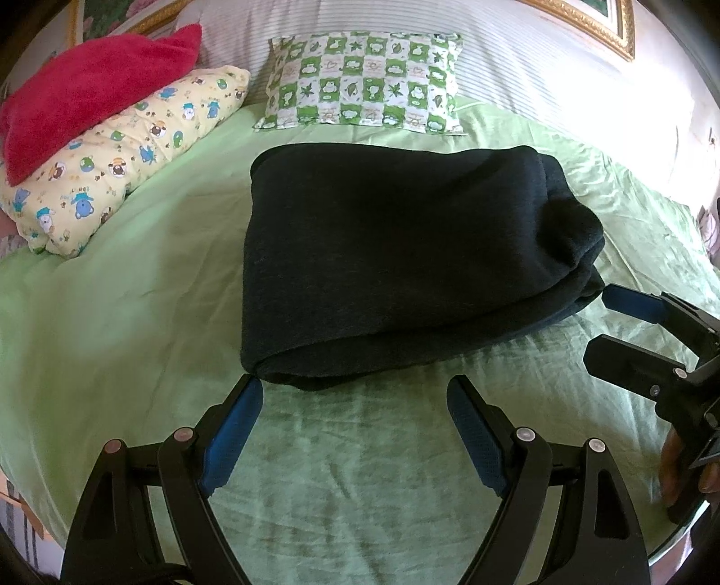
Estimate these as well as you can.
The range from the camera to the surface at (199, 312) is 16.0cm.
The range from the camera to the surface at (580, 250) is 13.2cm.
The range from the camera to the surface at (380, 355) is 10.5cm.
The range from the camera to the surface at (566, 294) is 13.3cm.
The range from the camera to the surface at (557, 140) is 38.2cm.
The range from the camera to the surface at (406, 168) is 14.4cm.
